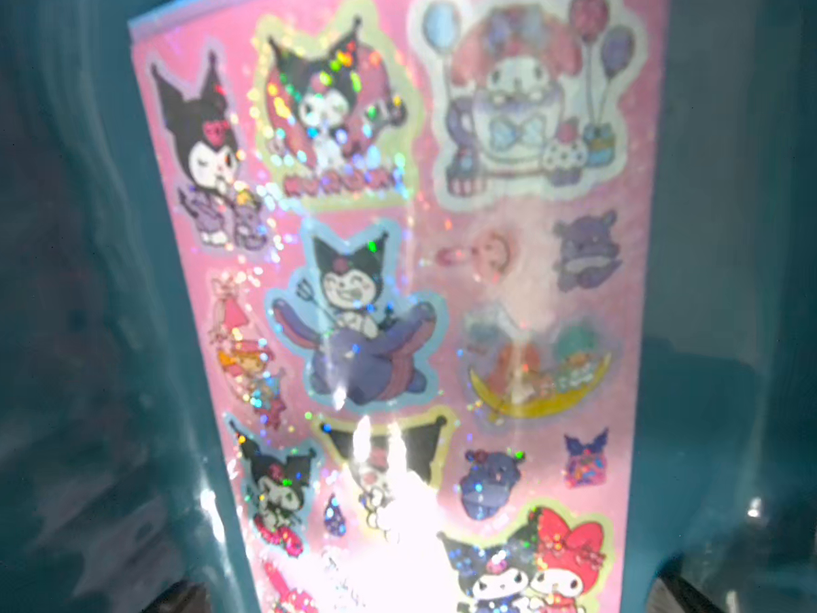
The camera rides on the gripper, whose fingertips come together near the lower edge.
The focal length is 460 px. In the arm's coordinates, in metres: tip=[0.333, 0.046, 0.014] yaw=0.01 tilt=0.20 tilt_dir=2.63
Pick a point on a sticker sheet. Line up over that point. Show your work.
Sticker sheet: at (400, 105)
Going straight down, the gripper lands at: (422, 603)
Error right in the picture ≈ -0.004 m
Error up in the picture ≈ 0.087 m
Picture right, in the arm's axes = (cos(yaw), sin(yaw)) = (cos(0.01), sin(0.01)) = (1.000, 0.010)
Picture up, in the arm's axes = (-sin(yaw), cos(yaw)) = (-0.010, 1.000)
Move = error right × picture right + error up × picture up = -0.004 × (1.000, 0.010) + 0.087 × (-0.010, 1.000) = (-0.005, 0.087) m
Goal = tip + move = (0.333, 0.046) + (-0.005, 0.087) = (0.328, 0.133) m
Distance to move = √((-0.005)² + 0.087²) = 0.087 m
Lined up to begin with (within 0.02 m)? 0.087 ≥ 0.02, so no
